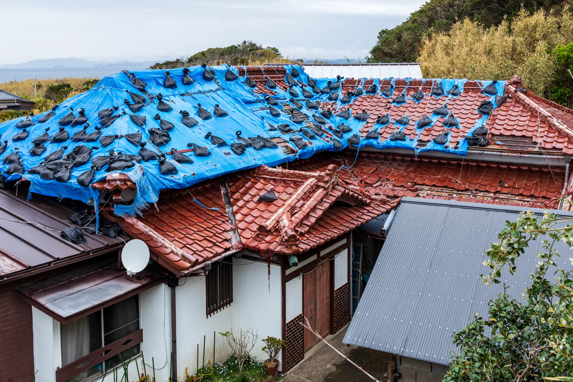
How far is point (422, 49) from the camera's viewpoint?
112 ft

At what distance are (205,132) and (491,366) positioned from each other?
27.5 feet

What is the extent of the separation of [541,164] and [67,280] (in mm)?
11449

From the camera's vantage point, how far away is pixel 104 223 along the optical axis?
9283 millimetres

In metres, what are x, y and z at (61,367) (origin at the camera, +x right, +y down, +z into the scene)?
(-3.56, 2.80, 7.90)

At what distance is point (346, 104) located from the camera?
1636cm

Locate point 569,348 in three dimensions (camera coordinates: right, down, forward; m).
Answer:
(2.23, 1.24, 3.90)

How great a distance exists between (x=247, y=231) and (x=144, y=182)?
223 cm

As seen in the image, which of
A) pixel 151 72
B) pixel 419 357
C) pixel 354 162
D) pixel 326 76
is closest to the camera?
pixel 419 357

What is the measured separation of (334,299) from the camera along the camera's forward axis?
12.1 m

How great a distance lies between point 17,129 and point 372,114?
9.87 m

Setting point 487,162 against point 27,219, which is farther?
point 487,162

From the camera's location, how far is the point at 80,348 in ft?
27.7

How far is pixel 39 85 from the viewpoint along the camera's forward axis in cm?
5593

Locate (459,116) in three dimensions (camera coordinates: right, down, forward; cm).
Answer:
(502, -216, 1431)

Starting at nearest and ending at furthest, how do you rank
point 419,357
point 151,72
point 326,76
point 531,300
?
point 531,300
point 419,357
point 151,72
point 326,76

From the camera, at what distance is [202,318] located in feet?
32.7

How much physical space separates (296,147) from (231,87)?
2.73 metres

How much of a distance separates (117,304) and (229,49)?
42.2 meters

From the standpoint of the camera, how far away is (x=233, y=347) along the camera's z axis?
10.7 m

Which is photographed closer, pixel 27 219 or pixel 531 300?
pixel 531 300

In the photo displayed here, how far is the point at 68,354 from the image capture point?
27.1 feet

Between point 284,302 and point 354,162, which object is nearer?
point 284,302
